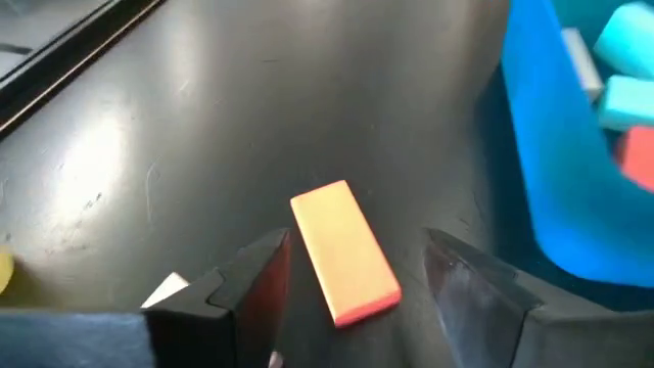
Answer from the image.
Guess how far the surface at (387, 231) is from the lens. About 0.162 metres from the camera.
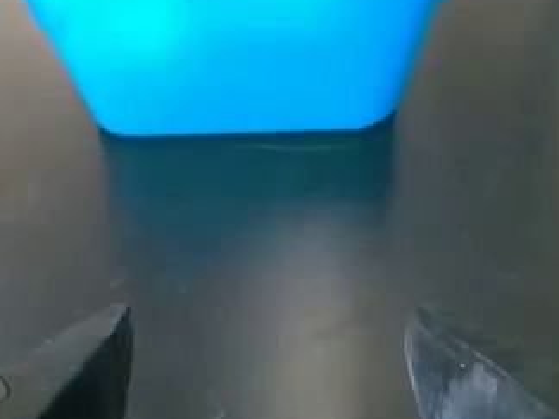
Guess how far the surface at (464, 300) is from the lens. About 0.156 metres from the camera.
